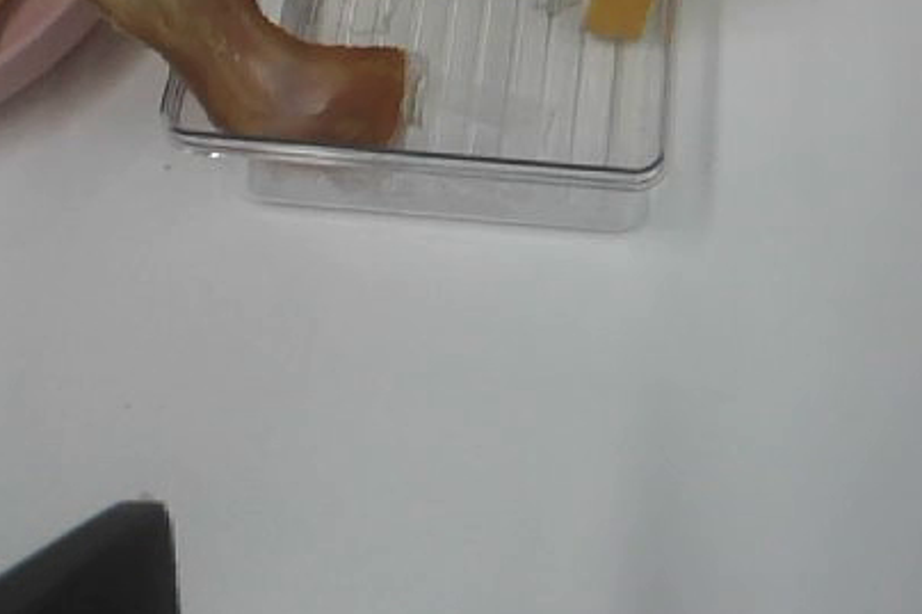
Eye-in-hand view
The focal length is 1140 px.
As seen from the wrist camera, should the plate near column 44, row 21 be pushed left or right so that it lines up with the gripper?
Right.
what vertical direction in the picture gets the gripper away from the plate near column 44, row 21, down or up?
Down.
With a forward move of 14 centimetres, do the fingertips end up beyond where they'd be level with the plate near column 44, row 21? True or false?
False.
